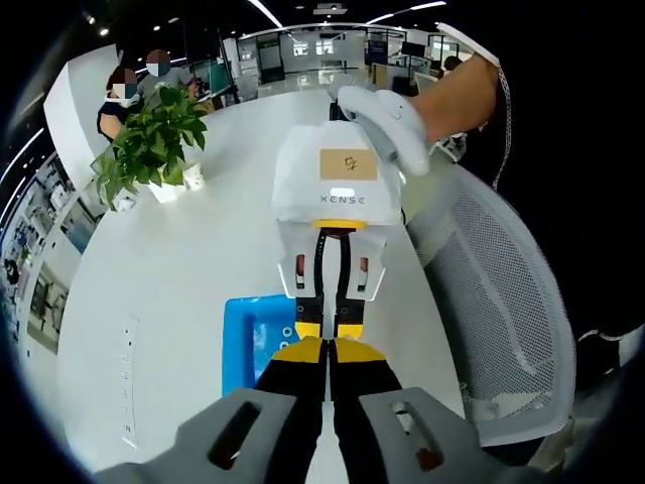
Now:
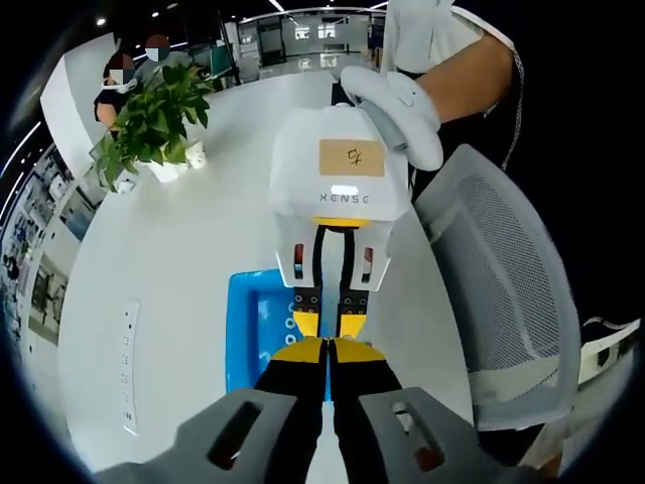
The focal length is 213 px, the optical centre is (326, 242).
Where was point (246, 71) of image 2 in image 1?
[245, 88]
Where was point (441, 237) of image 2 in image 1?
[434, 259]
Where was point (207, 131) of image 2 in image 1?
[204, 153]
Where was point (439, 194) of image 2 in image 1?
[432, 216]
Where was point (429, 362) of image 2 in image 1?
[421, 382]
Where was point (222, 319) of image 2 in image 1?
[219, 340]
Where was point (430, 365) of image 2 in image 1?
[422, 385]
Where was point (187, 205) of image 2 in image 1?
[186, 227]
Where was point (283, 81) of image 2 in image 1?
[281, 99]
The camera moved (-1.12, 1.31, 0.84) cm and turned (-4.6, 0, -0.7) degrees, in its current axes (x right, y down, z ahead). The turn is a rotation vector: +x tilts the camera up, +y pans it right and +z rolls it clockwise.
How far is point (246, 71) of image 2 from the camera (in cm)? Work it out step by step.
Match in image 1: (245, 88)
Lens distortion: too large to triangulate
Depth ≈ 278.6 cm
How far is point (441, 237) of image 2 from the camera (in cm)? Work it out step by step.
Match in image 1: (434, 259)
Lens distortion: too large to triangulate
Depth ≈ 35.1 cm
